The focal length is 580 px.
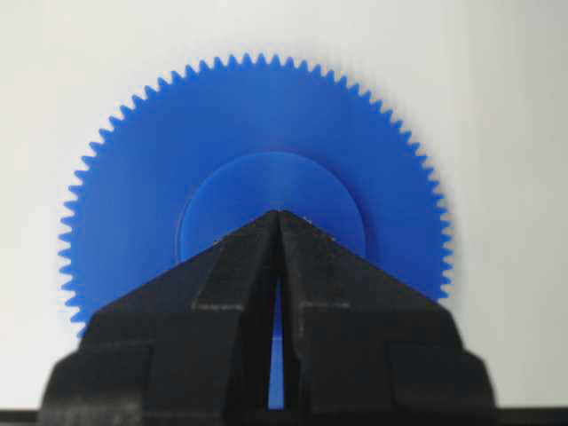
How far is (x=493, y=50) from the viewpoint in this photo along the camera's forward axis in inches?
7.47

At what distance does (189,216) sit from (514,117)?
0.111 metres

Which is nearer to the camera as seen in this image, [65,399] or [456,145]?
[65,399]

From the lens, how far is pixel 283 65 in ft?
0.590

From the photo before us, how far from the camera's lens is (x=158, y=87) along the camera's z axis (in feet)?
0.581

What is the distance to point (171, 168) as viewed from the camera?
17.5 cm

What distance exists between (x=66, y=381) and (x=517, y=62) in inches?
6.98

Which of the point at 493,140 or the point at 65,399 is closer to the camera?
the point at 65,399

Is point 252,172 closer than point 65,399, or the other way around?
point 65,399

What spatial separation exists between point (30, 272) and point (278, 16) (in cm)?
10.8

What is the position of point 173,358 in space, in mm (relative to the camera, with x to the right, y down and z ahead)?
(-13, 17, 70)

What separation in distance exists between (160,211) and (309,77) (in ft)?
0.202

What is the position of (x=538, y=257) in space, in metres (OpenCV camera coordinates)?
(0.087, 0.012, 0.194)

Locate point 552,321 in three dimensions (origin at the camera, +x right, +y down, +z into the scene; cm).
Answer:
(9.2, 3.4, 19.5)

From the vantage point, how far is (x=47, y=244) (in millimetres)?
171

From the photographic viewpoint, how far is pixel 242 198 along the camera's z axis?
0.567 ft

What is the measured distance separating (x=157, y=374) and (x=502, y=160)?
156 millimetres

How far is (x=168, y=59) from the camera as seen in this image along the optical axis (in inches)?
6.88

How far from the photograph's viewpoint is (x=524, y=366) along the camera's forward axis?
0.194 m

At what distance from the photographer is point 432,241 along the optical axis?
0.179 meters

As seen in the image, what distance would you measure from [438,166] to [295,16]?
6.6 cm
